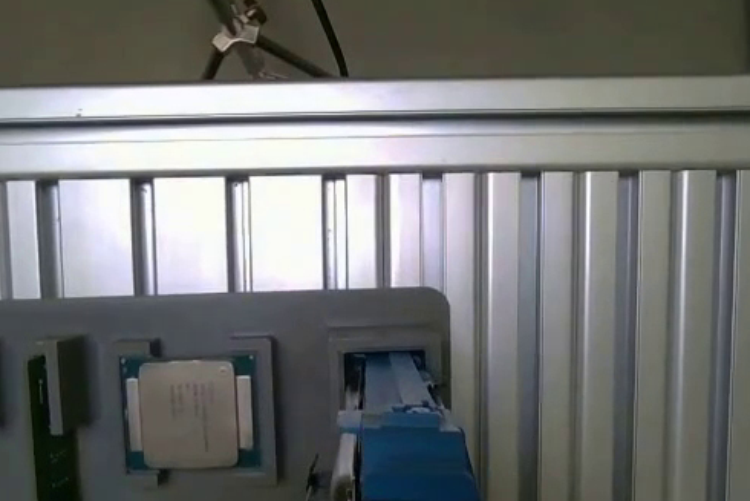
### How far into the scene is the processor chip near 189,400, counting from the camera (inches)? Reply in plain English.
The processor chip near 189,400 lies at roughly 9.0 inches from the camera.

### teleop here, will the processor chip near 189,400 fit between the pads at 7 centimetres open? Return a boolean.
True

